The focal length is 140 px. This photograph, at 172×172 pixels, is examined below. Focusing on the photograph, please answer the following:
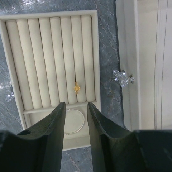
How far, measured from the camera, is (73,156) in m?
0.298

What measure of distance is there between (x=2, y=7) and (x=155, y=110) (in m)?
0.290

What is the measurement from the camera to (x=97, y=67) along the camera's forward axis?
0.729 ft

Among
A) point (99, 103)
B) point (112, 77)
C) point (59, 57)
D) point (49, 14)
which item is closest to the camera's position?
point (49, 14)

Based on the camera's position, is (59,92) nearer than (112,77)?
Yes

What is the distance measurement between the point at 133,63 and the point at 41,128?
159 mm

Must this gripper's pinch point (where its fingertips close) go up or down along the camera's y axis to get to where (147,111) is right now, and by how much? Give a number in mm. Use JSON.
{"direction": "down", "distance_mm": 23}

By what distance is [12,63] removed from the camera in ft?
0.654

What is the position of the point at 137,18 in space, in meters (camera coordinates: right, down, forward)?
(0.061, -0.081, 0.170)

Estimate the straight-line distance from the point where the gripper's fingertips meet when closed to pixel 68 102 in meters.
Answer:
0.097

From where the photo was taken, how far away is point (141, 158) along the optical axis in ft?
0.113

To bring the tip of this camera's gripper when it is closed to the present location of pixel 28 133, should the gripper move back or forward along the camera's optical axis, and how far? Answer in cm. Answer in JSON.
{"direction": "back", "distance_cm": 7.9}

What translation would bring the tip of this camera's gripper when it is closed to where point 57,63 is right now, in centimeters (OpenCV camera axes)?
(-3.5, -5.6, 7.0)

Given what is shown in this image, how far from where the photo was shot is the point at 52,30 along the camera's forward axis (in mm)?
203

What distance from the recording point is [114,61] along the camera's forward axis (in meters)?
0.252

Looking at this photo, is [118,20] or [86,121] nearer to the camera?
[118,20]

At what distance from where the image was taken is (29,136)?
64mm

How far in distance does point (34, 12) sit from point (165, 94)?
0.812 feet

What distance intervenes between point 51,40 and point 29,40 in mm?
32

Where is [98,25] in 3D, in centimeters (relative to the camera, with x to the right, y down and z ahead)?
(2.0, -9.7, 22.7)

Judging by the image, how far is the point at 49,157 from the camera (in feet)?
0.221

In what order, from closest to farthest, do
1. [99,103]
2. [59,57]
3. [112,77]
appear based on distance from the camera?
[59,57]
[99,103]
[112,77]

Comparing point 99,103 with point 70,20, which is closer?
point 70,20

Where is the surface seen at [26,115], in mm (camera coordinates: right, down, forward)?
(-99, 50, 227)

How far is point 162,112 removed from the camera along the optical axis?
0.829 feet

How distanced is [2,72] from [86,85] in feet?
0.453

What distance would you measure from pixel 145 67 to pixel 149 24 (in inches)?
2.41
